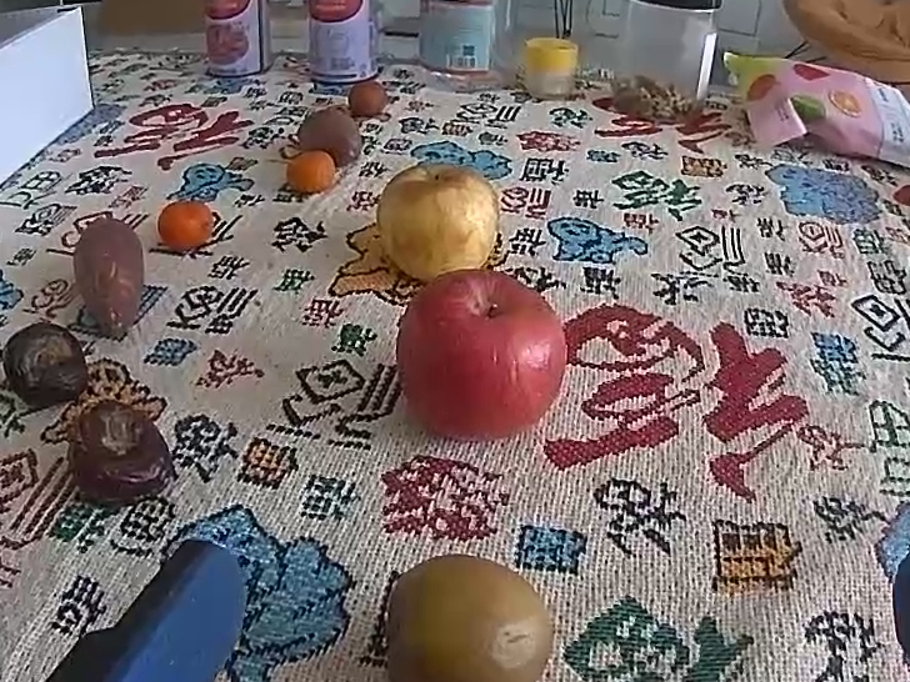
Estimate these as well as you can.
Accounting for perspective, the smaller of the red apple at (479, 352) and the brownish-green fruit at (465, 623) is the brownish-green fruit.
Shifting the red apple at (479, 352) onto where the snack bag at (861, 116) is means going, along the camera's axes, 27 cm to the right, 18 cm up and 31 cm forward.
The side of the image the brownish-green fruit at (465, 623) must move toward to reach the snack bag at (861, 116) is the right.
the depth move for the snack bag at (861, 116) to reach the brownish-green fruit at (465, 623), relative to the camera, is closer
